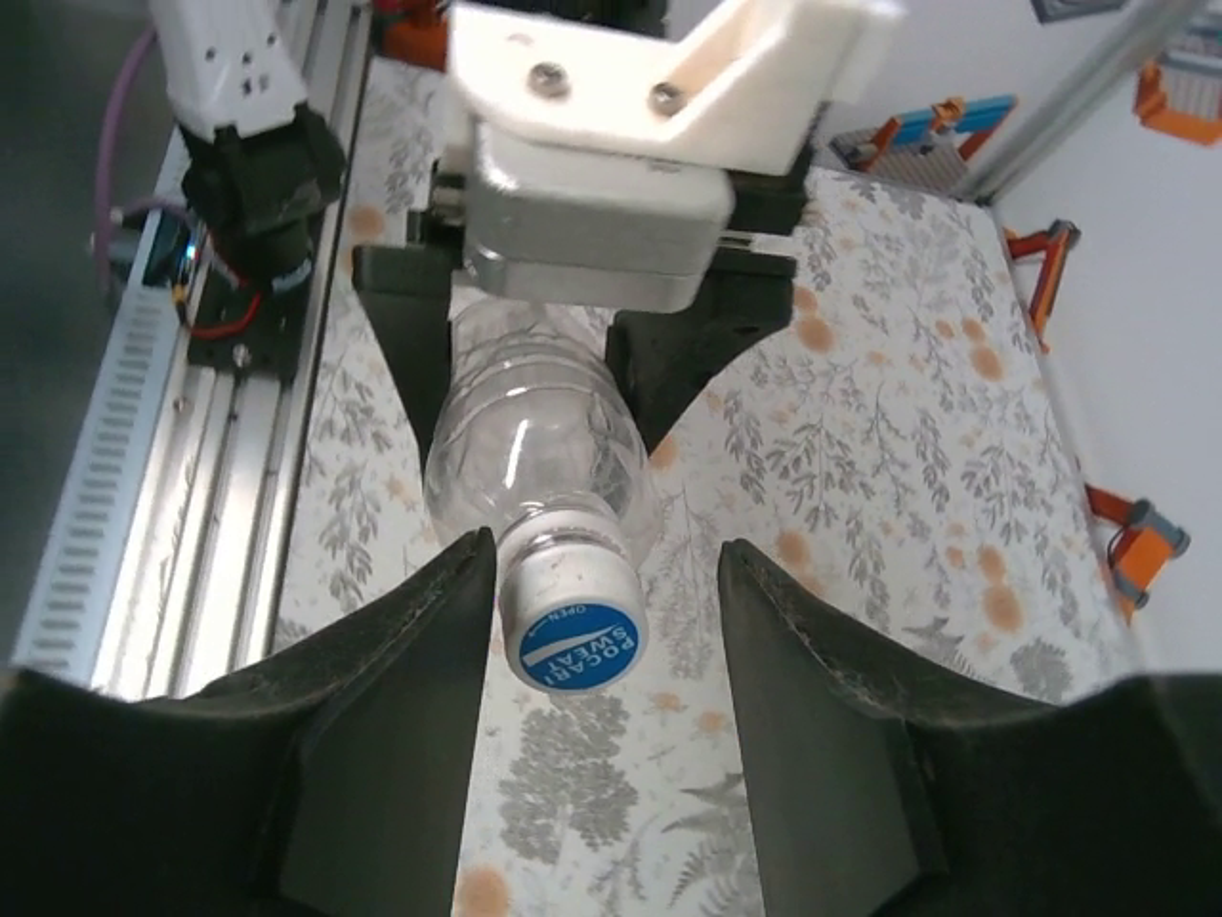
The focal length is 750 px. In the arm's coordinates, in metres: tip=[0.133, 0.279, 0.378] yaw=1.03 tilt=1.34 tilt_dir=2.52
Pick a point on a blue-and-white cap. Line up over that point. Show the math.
Blue-and-white cap: pixel (575, 640)
Spot straight below the gripper: (603, 554)
Gap right in the picture: about -0.004 m
Gap up in the picture: about -0.016 m
Picture right, in the arm's axes = (cos(yaw), sin(yaw)) = (cos(1.03), sin(1.03)) = (0.515, 0.857)
Picture up, in the arm's axes = (-sin(yaw), cos(yaw)) = (-0.857, 0.515)
Move = gap right * picture right + gap up * picture up = -0.004 * (0.515, 0.857) + (-0.016) * (-0.857, 0.515) = (0.012, -0.012) m
New position = tip + move = (0.133, 0.279) + (0.012, -0.012) = (0.145, 0.267) m
Distance to move = sqrt(0.012^2 + (-0.012)^2) = 0.017 m
Lined up to begin with (within 0.02 m)? 0.017 < 0.02, so yes
